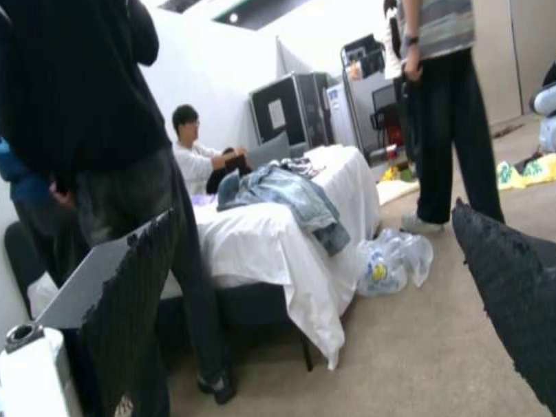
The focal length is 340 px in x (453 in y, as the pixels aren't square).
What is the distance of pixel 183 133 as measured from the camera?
3121 millimetres

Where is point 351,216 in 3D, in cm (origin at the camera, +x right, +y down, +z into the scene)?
(45.7, 3.8, 207.4)

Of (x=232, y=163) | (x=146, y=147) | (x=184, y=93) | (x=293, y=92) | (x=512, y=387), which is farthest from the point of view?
(x=293, y=92)

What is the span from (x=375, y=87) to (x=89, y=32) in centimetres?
518.8

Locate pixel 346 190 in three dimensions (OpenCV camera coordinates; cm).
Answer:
(43.9, -8.7, 213.5)

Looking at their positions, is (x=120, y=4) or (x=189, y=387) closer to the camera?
(x=120, y=4)

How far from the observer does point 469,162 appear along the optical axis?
71.81 inches

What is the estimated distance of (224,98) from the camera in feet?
15.661

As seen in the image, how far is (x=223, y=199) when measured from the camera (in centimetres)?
185.1

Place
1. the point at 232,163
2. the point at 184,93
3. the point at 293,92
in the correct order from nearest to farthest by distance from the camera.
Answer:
the point at 232,163 → the point at 184,93 → the point at 293,92

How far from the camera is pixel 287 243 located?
53.23 inches

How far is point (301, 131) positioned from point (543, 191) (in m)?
3.332

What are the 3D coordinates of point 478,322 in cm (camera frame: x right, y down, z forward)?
(81.9, 34.9, 132.2)

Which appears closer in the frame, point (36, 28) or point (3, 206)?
point (36, 28)

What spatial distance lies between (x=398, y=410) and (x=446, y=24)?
4.637 feet

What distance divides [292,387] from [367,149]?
172.03 inches

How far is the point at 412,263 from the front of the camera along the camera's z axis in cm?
177.4

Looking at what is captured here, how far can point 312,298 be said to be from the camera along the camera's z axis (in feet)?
4.387

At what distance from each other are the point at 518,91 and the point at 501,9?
0.850 meters

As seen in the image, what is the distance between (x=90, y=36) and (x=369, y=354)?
4.399ft

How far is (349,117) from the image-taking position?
500.6cm

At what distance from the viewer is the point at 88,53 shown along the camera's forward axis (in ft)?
3.561

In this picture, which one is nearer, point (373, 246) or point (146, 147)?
point (146, 147)
